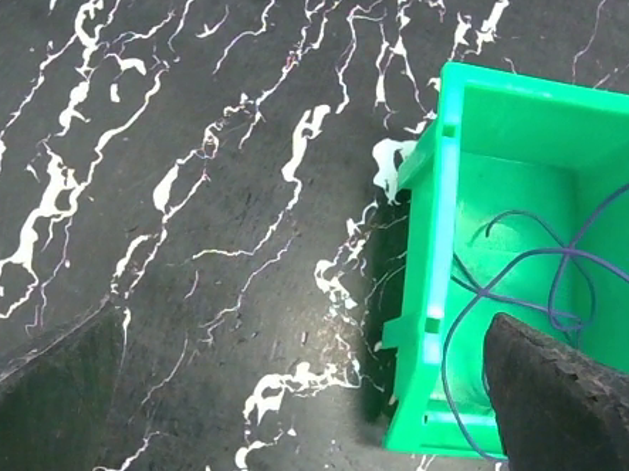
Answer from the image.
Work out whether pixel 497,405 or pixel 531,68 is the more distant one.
Pixel 531,68.
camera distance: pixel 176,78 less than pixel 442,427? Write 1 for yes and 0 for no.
0
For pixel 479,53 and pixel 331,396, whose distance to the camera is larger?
Pixel 479,53.
